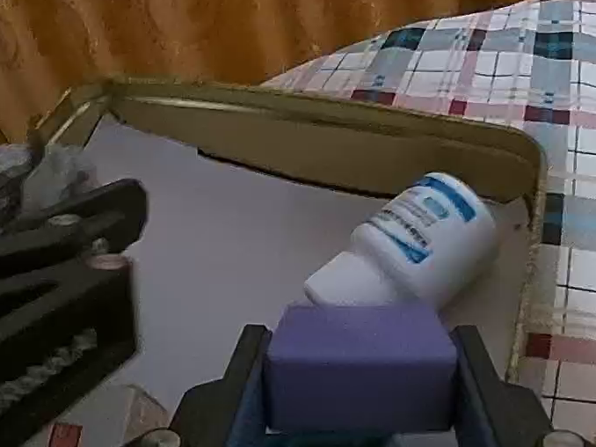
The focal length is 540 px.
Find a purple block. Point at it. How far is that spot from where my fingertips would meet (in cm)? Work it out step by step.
Where the fingertips would meet: at (361, 349), depth ≈ 12.9 cm
Purple block: at (376, 370), depth ≈ 10.2 cm
Ahead = object depth − fingertip depth = 10.2 − 12.9 = -2.7 cm
Right of the fingertips ≈ 0.3 cm
Down from the fingertips ≈ -0.3 cm
Straight-line distance = √(ahead² + right² + down²) = √((-2.7)² + 0.3² + (-0.3)²) = 2.7 cm
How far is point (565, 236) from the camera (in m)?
0.196
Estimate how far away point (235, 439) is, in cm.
8.1
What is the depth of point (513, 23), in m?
0.279
